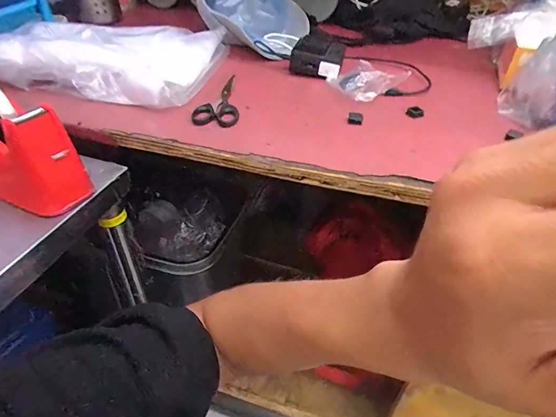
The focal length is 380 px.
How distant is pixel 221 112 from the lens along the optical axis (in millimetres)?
498

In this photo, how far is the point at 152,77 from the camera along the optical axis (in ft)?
1.67

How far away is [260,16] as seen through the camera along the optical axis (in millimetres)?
725

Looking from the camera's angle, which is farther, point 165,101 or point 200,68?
point 200,68

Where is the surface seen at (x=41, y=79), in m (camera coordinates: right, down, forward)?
(-0.343, -0.187, 0.543)

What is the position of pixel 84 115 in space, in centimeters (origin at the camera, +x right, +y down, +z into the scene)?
(-28.4, -13.6, 55.2)

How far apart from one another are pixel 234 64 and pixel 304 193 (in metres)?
0.23

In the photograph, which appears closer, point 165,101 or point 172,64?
point 165,101

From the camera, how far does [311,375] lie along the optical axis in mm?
831

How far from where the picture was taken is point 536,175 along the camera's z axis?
0.09m

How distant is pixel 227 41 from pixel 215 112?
0.760 ft

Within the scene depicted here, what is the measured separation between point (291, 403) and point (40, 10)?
0.93 meters

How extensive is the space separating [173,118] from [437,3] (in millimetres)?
653

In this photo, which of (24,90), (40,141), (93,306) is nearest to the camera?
(40,141)

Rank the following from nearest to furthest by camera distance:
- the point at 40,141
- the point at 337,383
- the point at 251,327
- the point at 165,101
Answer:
the point at 251,327, the point at 40,141, the point at 165,101, the point at 337,383

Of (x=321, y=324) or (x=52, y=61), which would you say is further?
(x=52, y=61)

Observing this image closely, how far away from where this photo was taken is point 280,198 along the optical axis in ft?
2.10

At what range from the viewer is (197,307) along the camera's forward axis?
13.25 inches

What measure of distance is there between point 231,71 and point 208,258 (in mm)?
297

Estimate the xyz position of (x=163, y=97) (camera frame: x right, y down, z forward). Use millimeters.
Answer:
(-146, -142, 483)

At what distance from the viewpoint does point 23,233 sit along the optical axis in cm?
35.7

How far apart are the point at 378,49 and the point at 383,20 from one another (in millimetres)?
63

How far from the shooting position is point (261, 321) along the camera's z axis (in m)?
0.28
